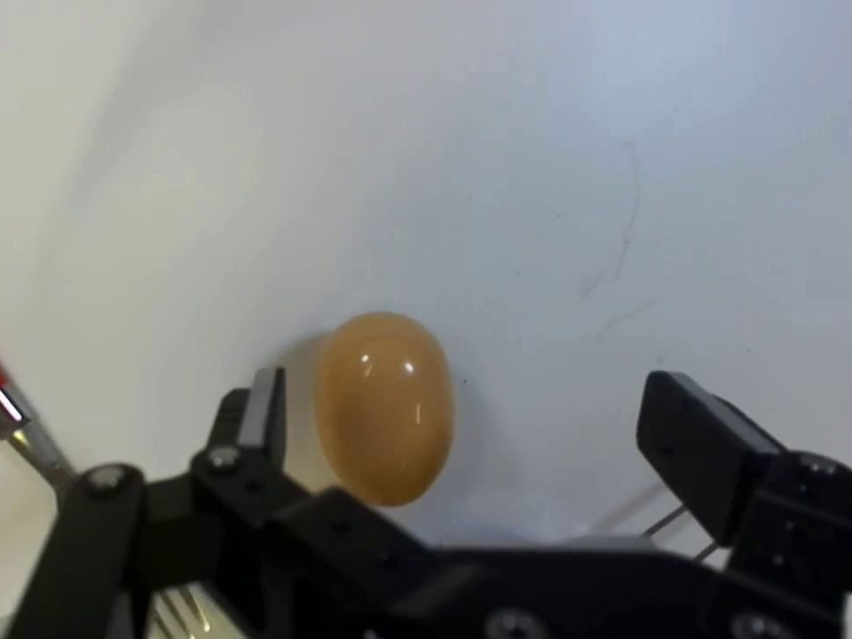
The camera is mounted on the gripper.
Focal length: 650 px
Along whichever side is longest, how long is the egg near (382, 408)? 0.058 meters.
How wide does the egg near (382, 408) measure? 0.041 meters.
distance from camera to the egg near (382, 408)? 0.183 meters.
